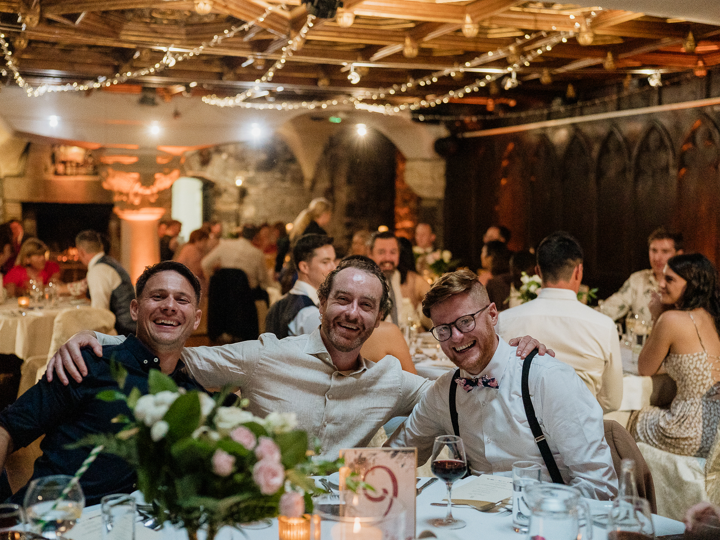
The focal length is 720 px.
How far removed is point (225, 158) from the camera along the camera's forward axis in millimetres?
12417

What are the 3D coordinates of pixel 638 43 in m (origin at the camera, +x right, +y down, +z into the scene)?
(2.58, -2.10, 6.82)

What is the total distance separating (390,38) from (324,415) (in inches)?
203

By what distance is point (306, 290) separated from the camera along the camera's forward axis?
419 centimetres

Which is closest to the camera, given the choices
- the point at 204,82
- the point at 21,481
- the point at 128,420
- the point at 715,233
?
the point at 128,420

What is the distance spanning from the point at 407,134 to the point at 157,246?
4.32 meters

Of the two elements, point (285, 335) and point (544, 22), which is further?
point (544, 22)

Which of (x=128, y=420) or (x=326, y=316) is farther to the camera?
(x=326, y=316)

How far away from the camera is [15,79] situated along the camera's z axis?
8734 millimetres

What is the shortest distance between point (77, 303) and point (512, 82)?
4.90 m

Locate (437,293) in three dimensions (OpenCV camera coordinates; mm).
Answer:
(236, 72, 2232)

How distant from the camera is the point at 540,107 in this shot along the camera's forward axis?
9881 millimetres

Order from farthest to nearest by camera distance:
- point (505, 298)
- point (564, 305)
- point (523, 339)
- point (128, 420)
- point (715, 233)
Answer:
point (715, 233), point (505, 298), point (564, 305), point (523, 339), point (128, 420)

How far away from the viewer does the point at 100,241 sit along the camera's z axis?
6.25 m

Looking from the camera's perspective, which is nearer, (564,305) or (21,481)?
(564,305)

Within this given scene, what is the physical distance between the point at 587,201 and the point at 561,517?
826cm

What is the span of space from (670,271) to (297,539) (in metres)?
3.07

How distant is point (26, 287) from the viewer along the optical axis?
726 centimetres

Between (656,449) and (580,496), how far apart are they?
235 cm

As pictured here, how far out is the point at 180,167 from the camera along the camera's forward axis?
35.8ft

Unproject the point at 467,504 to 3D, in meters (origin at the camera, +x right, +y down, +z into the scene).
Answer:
(0.27, 0.60, 1.85)

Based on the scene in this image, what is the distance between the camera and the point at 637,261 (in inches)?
333

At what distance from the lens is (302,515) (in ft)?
4.29
